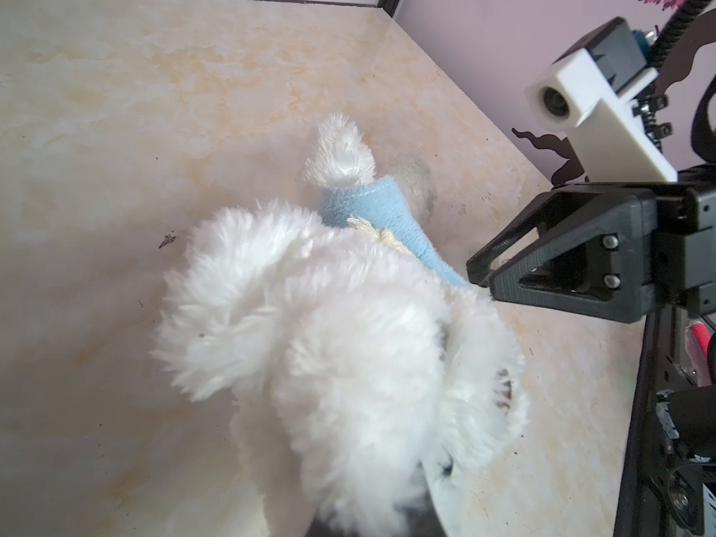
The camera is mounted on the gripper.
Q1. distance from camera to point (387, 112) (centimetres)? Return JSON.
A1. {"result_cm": 44.6}

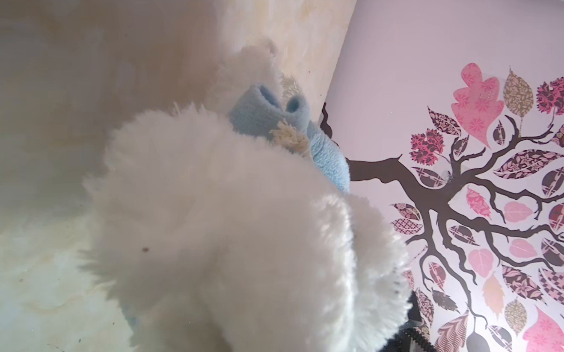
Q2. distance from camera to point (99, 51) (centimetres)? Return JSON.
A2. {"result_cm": 13.8}

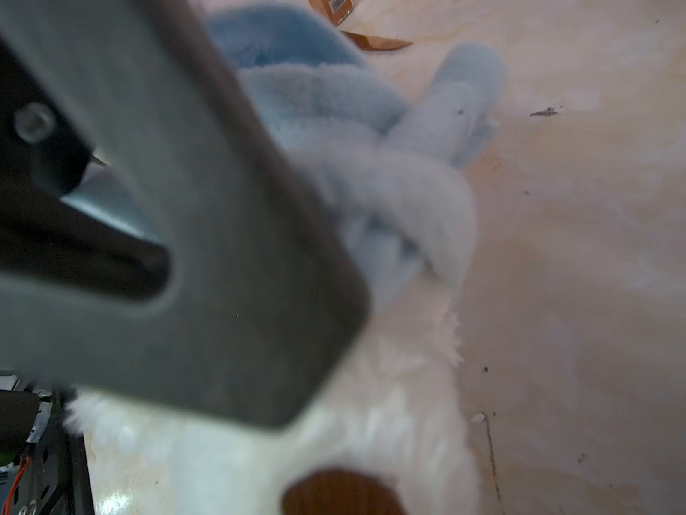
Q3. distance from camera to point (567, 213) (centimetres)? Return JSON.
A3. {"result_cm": 17.1}

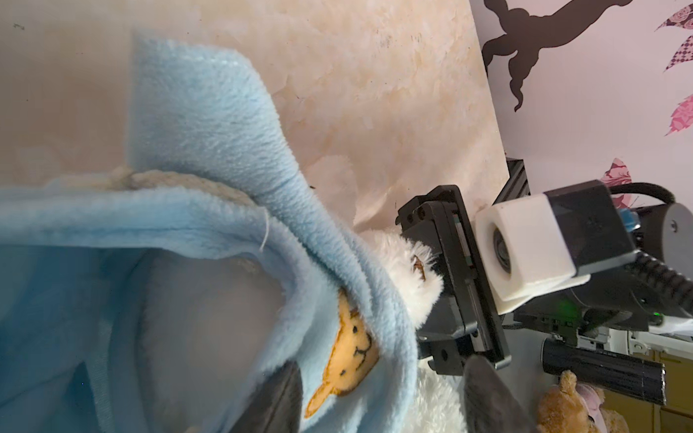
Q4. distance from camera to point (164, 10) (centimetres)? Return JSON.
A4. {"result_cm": 22.0}

